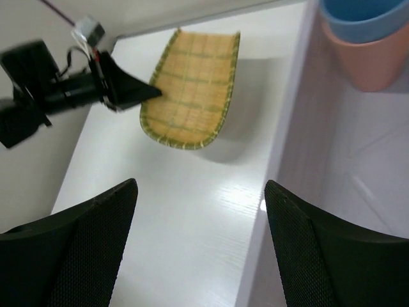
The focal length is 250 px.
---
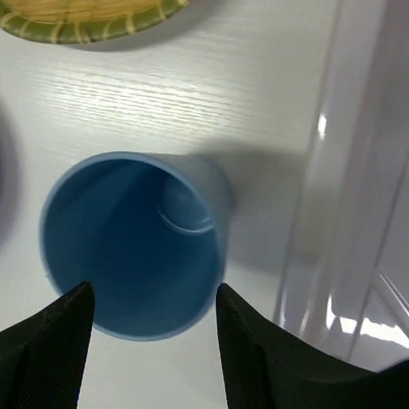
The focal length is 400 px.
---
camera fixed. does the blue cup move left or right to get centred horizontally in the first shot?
left
